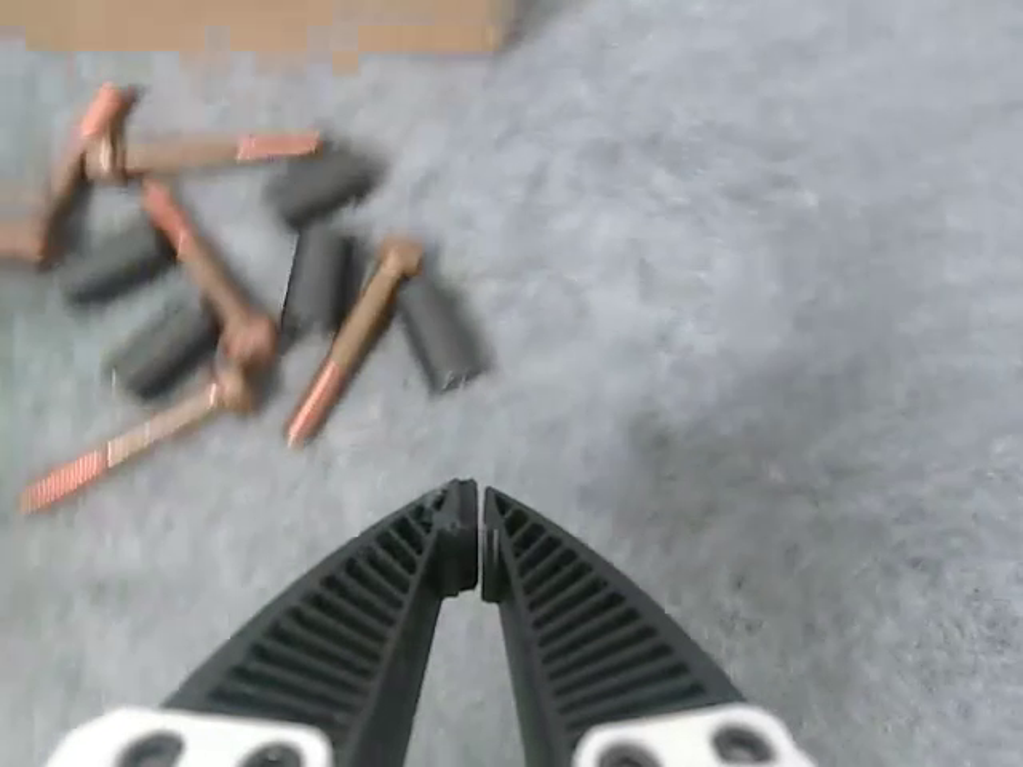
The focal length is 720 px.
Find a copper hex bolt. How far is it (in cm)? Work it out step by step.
Pixel: (400, 256)
Edges: (303, 443), (408, 240)
Apparent size = √((408 − 303)² + (443 − 240)²) = 229 px
Actual size ≈ 7.3 cm
Depth = focal length × actual size / apparent size = 720 × 7.3 / 229 = 23.0 cm
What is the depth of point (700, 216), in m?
0.255
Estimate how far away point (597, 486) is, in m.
0.229
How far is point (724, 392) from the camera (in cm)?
23.9
